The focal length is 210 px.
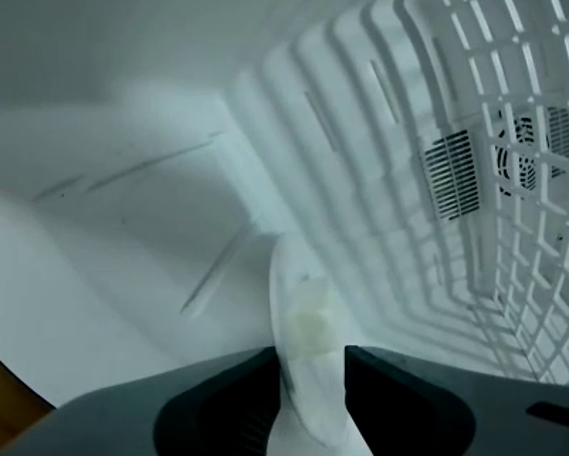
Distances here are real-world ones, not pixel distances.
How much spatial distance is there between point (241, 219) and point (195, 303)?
73 millimetres

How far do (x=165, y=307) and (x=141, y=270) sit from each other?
0.019m

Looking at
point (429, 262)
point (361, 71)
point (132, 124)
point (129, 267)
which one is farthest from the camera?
point (429, 262)

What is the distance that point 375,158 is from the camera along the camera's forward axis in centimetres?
18.5

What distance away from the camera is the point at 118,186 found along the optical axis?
8.6cm

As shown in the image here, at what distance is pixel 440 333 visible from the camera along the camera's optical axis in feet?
0.708

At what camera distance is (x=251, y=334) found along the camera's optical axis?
0.128 metres

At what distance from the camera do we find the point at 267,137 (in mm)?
191

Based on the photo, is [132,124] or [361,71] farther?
[361,71]

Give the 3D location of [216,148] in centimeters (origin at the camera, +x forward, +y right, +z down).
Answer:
(16.1, -5.3, -6.1)

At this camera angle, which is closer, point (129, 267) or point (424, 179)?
point (129, 267)

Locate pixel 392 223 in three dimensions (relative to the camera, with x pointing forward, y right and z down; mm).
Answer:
(214, 116, -6)

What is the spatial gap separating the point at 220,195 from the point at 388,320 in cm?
28.3

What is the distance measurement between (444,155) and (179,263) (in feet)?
0.763

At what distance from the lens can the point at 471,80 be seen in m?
0.115

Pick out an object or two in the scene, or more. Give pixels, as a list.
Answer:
- plate (300,308)

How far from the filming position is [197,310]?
96 millimetres

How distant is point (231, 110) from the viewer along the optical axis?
0.183 metres
